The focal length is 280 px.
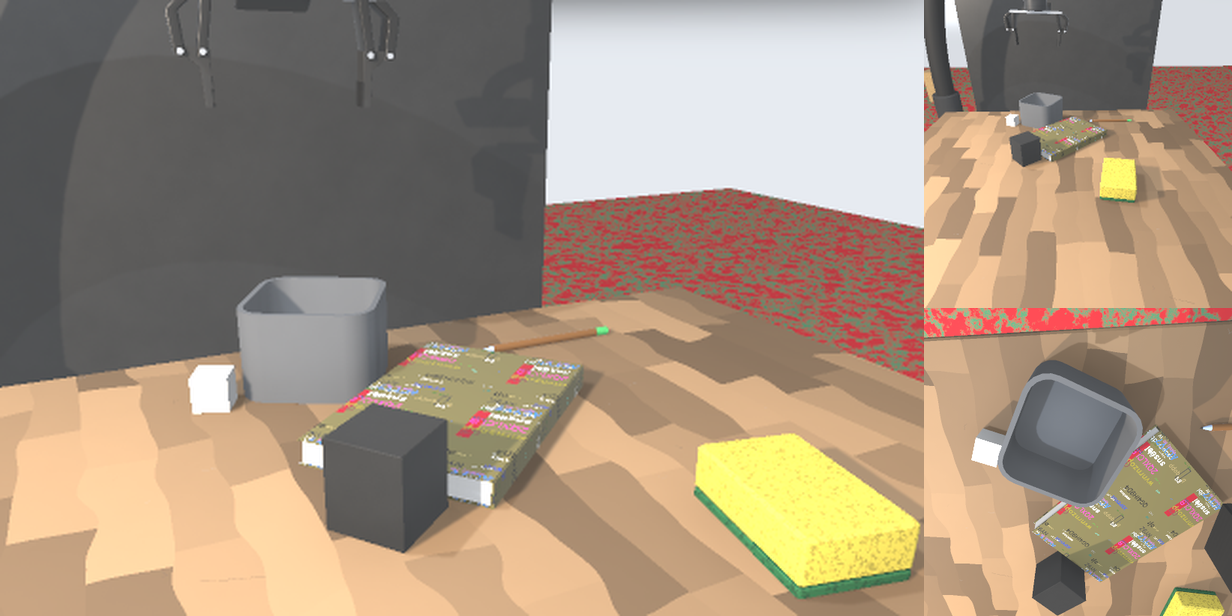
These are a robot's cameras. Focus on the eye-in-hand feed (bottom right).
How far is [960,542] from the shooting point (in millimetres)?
366

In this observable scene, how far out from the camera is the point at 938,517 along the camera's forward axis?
0.345 meters

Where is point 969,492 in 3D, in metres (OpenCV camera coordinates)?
(-0.133, 0.038, 0.329)

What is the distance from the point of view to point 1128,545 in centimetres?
35.2

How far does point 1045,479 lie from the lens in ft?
0.876

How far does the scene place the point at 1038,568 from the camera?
376mm

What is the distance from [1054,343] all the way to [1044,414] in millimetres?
67

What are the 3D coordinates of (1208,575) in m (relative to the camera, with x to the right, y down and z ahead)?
(0.188, 0.167, 0.407)

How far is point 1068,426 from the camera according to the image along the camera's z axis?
0.292 metres

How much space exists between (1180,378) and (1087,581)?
11.84 inches

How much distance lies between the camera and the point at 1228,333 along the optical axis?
26.1 cm

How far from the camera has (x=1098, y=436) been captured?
298mm

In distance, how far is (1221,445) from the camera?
0.311m

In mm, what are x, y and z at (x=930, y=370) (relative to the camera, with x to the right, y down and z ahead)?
(-143, -88, 264)
